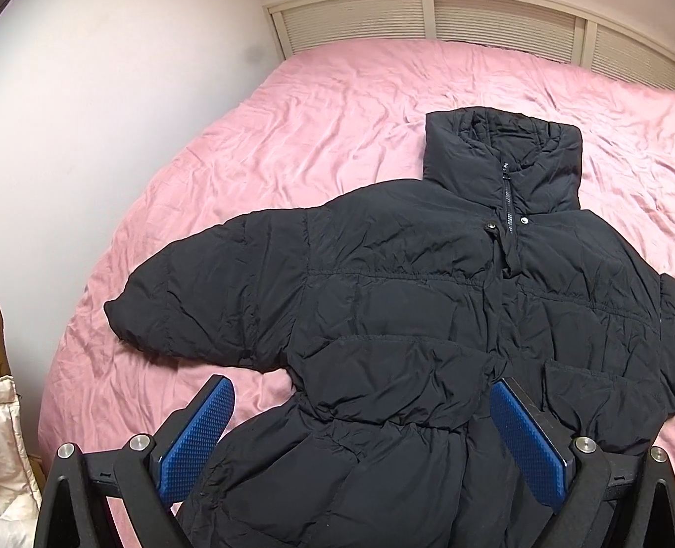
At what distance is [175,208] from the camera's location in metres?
0.552

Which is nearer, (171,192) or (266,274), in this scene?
(266,274)

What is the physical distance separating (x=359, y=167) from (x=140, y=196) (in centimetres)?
51.4

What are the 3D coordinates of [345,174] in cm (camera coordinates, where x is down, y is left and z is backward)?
(-17.5, -1.3, -51.6)

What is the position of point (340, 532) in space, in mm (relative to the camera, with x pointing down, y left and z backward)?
(215, 2, -187)

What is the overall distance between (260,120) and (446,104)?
0.461 meters

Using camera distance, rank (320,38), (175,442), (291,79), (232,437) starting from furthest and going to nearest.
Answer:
(320,38), (291,79), (232,437), (175,442)

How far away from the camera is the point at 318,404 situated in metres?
0.281

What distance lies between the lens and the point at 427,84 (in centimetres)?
69.3

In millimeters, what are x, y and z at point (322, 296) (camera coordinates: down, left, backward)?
(26, 17, -358)

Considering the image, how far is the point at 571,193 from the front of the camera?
0.355 m

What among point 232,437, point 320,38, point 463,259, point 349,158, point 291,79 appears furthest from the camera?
point 320,38

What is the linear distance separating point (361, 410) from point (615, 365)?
300mm

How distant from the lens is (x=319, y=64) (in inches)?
35.87

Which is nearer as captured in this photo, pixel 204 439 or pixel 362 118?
pixel 204 439

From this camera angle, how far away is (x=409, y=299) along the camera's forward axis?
13.27 inches

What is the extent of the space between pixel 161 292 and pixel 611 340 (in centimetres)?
60.3

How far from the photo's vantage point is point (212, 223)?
504mm

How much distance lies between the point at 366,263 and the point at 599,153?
23.48 inches

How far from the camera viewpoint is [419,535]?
174mm

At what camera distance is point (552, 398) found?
23.4cm

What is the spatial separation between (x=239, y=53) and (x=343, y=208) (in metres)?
1.193

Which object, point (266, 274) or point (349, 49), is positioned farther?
point (349, 49)
